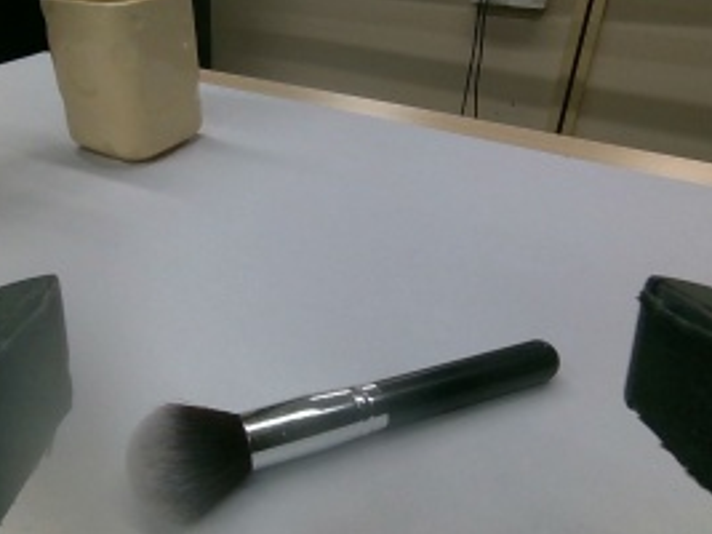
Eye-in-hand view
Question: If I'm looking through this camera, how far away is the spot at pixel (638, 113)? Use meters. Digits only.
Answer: 1.437

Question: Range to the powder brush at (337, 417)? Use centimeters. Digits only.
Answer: 20.1

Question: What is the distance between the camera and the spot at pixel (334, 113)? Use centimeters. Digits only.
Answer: 49.6

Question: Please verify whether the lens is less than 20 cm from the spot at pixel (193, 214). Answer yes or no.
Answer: no

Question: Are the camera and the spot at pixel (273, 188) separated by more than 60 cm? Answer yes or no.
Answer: no

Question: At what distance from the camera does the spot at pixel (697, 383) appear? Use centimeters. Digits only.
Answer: 8.3

